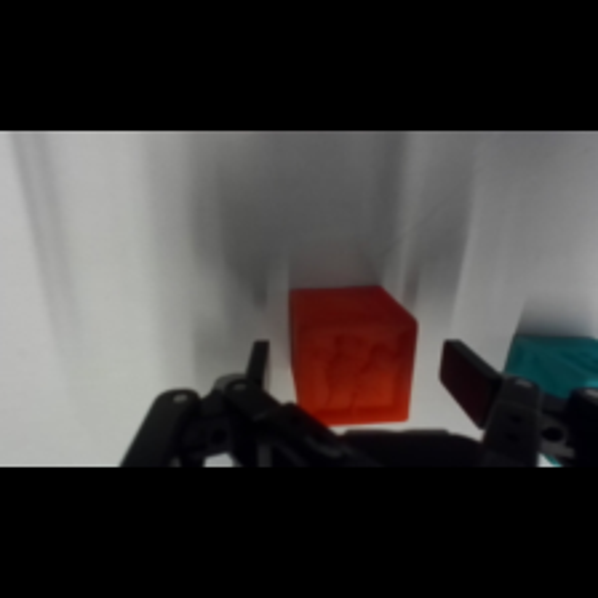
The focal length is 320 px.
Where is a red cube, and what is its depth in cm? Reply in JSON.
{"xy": [351, 351], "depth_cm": 14.6}
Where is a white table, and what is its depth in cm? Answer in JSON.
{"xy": [108, 294], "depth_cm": 18.0}
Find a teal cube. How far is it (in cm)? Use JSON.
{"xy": [559, 359], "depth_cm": 17.8}
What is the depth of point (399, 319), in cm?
14.9
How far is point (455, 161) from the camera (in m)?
0.17
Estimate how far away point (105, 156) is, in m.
0.16
